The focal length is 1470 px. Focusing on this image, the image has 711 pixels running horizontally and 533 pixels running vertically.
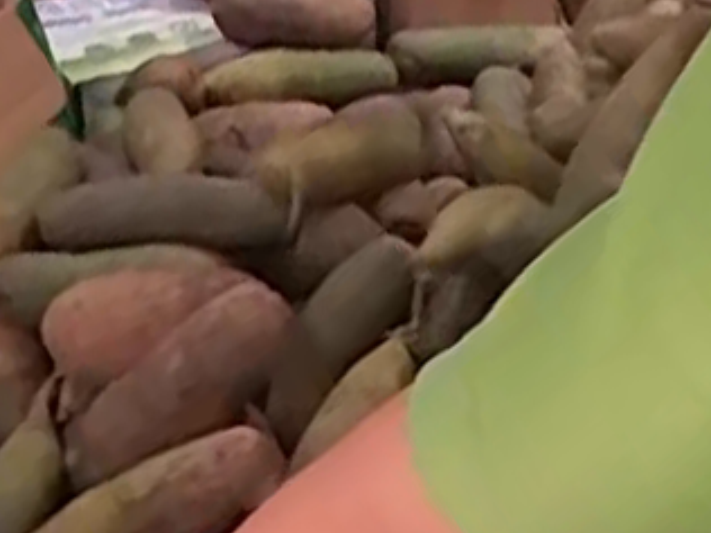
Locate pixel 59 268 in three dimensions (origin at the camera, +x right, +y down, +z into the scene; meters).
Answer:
(-0.208, 0.002, 1.041)

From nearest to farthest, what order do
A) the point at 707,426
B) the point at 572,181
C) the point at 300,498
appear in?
the point at 707,426, the point at 300,498, the point at 572,181

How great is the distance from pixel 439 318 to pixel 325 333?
7.8 centimetres

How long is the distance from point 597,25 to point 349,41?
0.830 ft

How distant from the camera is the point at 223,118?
1.348 m

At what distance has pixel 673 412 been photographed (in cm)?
31.2

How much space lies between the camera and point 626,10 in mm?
1537

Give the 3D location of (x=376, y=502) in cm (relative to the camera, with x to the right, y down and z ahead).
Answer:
(0.5, 5.9, 36.5)

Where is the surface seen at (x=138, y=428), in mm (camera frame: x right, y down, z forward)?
(-132, 99, 891)

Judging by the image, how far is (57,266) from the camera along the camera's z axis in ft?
3.428

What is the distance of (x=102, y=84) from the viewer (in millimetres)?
1392

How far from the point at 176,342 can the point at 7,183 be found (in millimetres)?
260

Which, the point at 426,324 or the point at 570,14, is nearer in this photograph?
the point at 426,324

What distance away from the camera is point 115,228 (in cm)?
107.9

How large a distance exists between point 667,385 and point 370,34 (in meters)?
1.262

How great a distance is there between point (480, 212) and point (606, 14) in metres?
0.641

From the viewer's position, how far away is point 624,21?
1.517 m

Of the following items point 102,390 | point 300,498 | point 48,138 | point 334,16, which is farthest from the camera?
point 334,16

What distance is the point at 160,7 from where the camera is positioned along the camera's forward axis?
1.514 m

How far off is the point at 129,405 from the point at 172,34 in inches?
24.89

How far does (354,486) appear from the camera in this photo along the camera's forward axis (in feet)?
1.212

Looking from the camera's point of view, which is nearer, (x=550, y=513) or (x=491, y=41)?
(x=550, y=513)

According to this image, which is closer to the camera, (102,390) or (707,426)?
(707,426)
